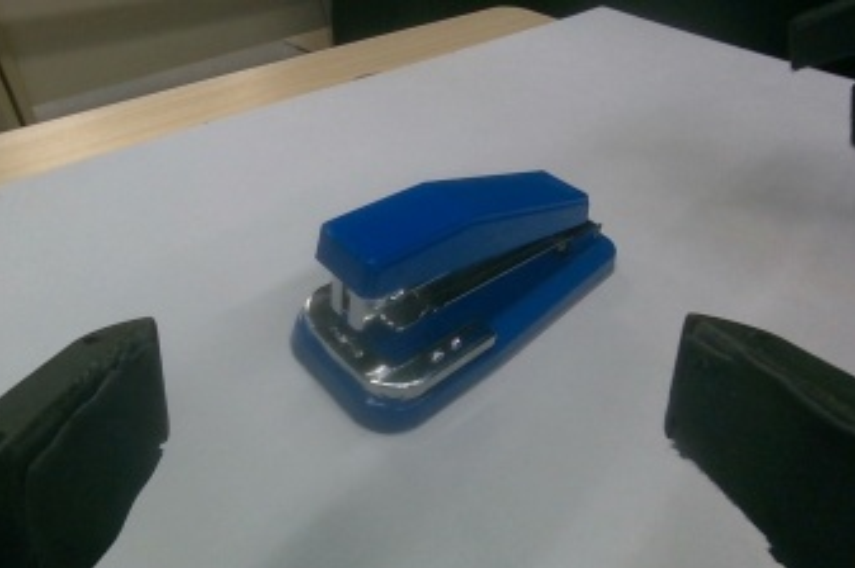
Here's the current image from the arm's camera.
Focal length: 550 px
distance from camera to the blue stapler - 17 cm
the blue stapler len - 11 cm
